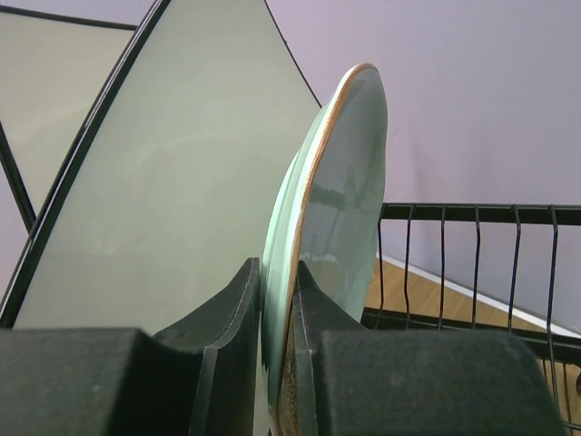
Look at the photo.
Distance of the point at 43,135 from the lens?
137 millimeters.
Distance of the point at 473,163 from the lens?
420 millimeters.
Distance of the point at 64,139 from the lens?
144 millimeters.
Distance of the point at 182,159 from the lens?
147 millimeters.
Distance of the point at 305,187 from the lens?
115 millimeters.
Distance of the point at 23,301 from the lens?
94 millimeters.
